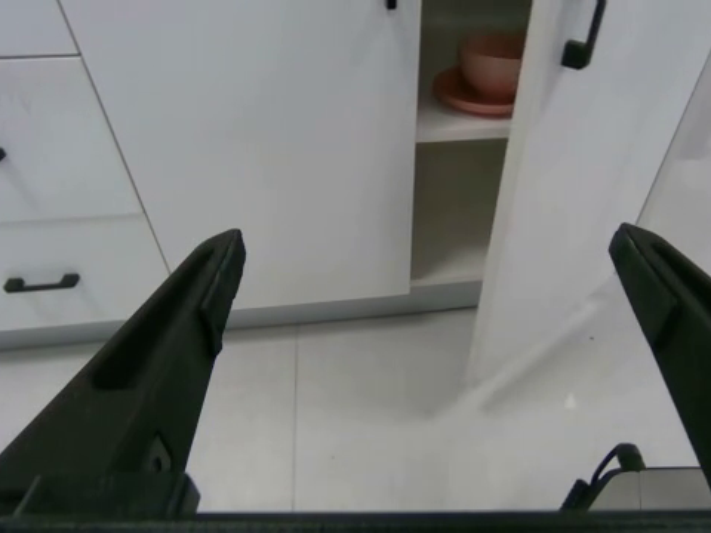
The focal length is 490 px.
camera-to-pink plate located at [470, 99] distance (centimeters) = 70.8
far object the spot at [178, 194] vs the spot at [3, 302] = spot at [3, 302]
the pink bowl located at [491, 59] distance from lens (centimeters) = 67.5
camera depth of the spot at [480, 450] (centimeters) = 73.2
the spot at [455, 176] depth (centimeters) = 103.5
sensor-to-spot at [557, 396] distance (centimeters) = 79.0
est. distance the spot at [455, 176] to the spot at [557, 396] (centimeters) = 49.6
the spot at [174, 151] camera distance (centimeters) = 64.9
